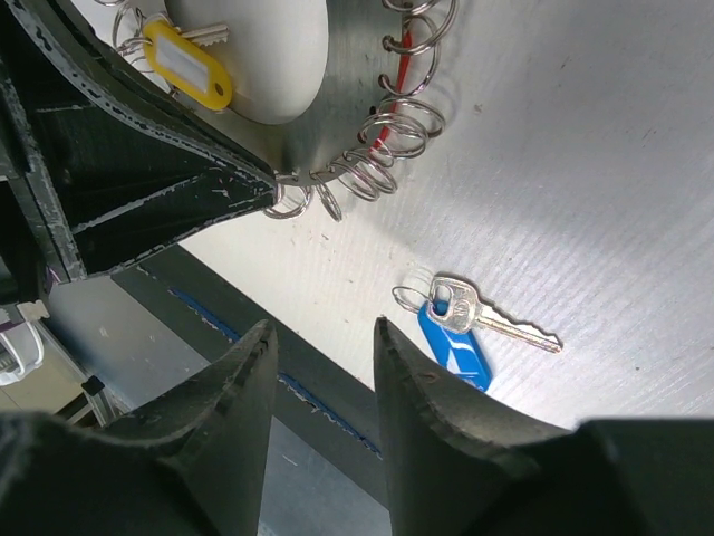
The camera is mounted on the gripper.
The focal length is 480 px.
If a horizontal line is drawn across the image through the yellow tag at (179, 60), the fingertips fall below it.
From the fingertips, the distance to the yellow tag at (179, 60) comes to 137mm.
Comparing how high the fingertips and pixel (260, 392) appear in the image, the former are higher.
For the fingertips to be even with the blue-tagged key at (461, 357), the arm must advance 23mm.
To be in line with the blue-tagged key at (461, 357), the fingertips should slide 59mm right.
